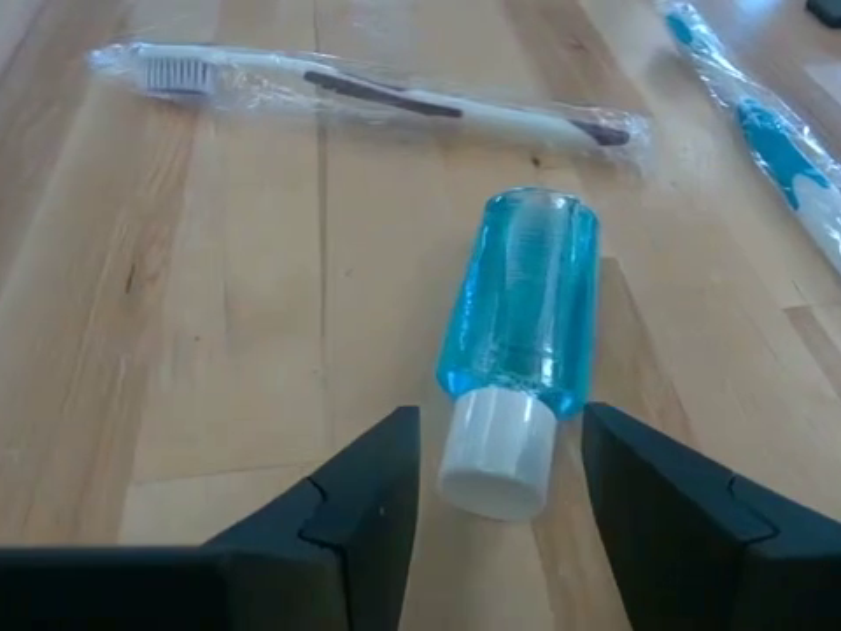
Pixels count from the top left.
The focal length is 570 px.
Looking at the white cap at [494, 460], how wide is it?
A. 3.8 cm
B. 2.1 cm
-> B. 2.1 cm
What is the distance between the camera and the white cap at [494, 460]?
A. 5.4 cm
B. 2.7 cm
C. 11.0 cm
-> C. 11.0 cm
